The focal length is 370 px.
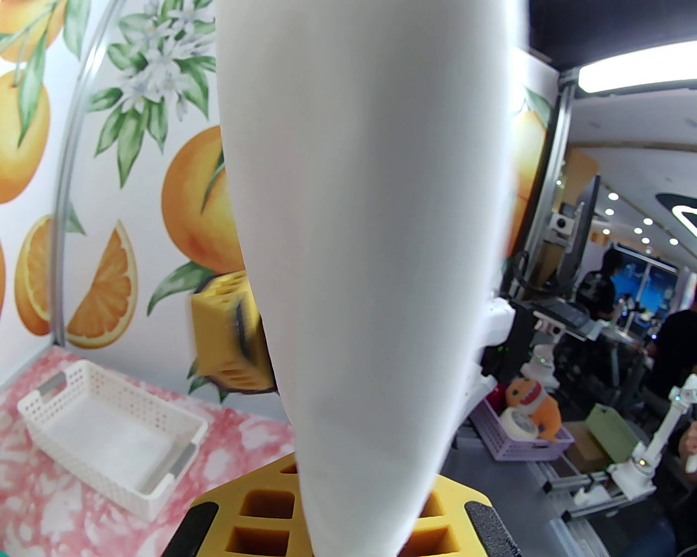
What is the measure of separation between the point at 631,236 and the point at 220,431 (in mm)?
4884

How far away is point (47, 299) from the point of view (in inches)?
25.72

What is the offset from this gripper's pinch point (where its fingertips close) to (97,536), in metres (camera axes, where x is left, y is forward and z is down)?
(0.332, 0.223, 0.312)

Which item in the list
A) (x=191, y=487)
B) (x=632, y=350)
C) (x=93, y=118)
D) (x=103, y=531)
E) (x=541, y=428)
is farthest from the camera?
(x=632, y=350)

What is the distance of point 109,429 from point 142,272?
336 mm

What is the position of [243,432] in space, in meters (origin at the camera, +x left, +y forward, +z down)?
(0.191, 0.668, 0.302)

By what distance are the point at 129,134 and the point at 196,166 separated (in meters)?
0.174

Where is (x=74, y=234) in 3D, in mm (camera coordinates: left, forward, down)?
(597, 655, -104)

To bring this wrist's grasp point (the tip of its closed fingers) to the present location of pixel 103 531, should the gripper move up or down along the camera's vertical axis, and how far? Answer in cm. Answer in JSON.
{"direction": "down", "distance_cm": 31.0}

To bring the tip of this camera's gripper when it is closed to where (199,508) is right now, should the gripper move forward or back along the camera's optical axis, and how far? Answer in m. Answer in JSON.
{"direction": "back", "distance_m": 0.034}

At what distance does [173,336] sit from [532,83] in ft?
3.166

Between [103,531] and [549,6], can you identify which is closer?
[103,531]

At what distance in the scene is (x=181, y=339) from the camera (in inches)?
29.18

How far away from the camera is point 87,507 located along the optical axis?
1.152 feet

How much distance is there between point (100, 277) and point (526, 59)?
1060 millimetres

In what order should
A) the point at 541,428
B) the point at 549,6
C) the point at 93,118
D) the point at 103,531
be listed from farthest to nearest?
the point at 549,6, the point at 541,428, the point at 93,118, the point at 103,531

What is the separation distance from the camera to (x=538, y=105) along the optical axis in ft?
2.091

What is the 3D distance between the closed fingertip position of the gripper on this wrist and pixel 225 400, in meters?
0.765

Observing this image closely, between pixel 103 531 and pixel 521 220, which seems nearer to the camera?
pixel 103 531

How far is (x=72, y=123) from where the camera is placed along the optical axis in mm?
558

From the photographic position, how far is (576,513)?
1.769 feet

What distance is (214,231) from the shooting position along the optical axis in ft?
2.240

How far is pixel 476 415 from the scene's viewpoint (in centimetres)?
87.8

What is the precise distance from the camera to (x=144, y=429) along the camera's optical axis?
0.560m

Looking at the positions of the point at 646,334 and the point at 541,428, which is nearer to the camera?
the point at 541,428

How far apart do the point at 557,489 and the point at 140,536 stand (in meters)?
0.860

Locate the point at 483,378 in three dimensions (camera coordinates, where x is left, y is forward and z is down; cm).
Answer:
(-19.4, 45.5, 13.3)
